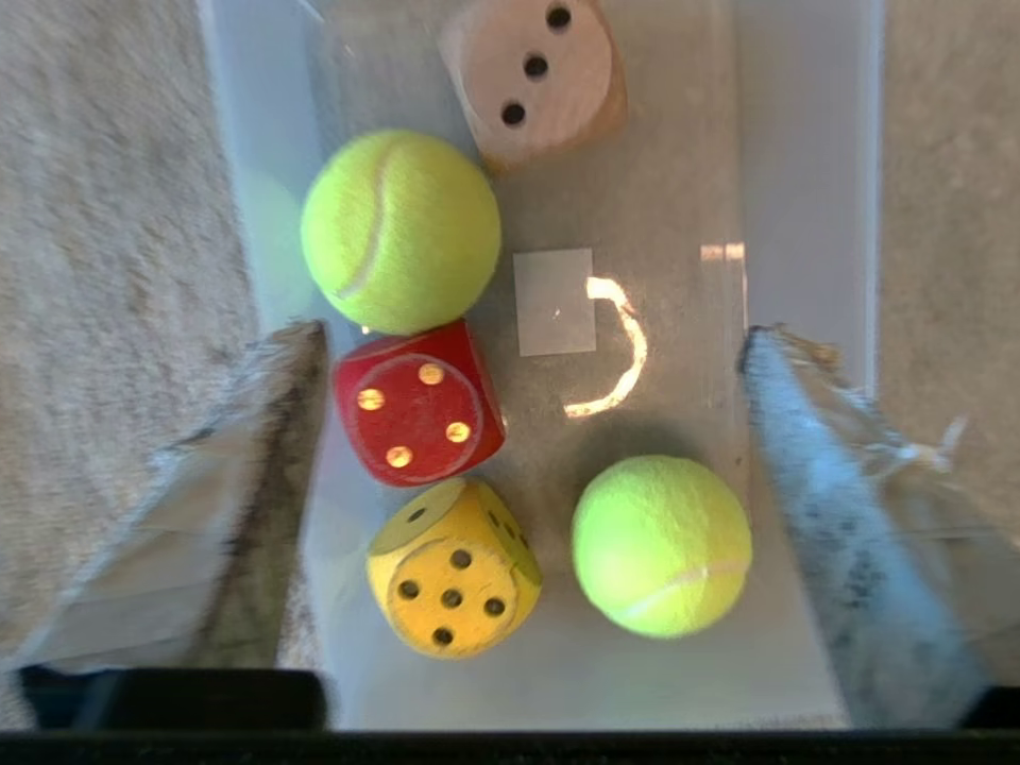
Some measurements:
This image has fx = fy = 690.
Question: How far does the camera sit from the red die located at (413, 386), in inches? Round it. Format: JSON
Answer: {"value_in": 9}

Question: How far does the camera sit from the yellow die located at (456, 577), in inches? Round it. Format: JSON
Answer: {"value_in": 10}

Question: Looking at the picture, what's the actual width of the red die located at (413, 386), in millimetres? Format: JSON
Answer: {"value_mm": 51}

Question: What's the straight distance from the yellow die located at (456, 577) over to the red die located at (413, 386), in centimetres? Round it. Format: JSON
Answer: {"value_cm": 7}

